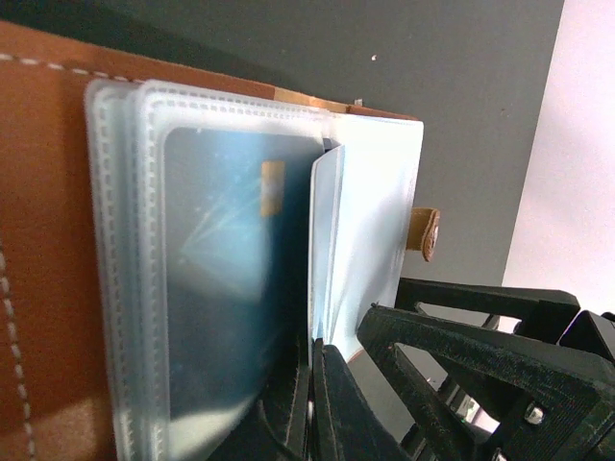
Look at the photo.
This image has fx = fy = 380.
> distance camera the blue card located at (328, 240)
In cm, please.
10.9 cm
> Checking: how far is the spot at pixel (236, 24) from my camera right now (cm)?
8.3 cm
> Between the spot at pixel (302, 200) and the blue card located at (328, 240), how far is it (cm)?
1.6 cm
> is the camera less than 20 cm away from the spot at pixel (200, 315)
yep
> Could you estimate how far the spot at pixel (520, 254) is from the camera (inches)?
23.9 in
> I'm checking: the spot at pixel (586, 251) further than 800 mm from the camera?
nope
